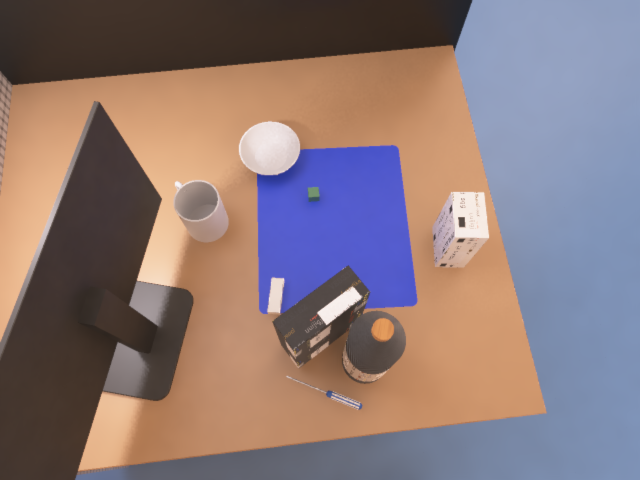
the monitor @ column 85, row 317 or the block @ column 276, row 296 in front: monitor
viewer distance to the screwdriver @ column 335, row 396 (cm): 98
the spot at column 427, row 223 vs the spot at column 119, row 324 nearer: spot at column 119, row 324
